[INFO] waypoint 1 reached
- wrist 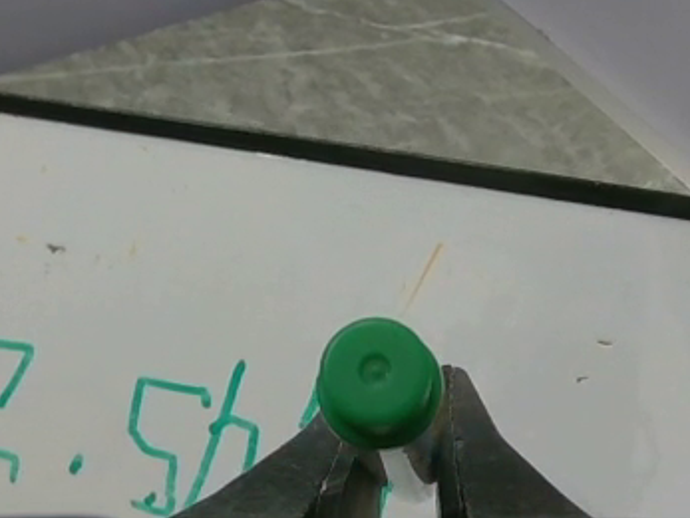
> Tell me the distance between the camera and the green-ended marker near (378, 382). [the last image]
The depth is 9 centimetres.
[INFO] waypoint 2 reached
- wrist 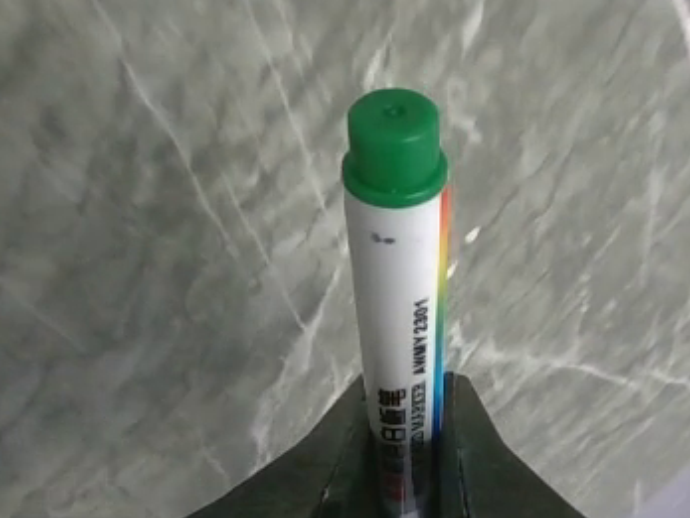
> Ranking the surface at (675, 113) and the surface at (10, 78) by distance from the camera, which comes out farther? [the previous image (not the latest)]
I think the surface at (10, 78).
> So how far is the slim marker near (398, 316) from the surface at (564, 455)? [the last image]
25 centimetres
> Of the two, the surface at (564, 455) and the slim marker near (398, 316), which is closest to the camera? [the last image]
The slim marker near (398, 316), I think.
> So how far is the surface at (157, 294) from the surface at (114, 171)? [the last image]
I get 3 centimetres.
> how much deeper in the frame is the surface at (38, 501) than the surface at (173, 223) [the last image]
3 centimetres behind.
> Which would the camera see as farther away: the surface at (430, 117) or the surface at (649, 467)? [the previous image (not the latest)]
My answer is the surface at (430, 117).
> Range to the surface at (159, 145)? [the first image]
21 centimetres or so.
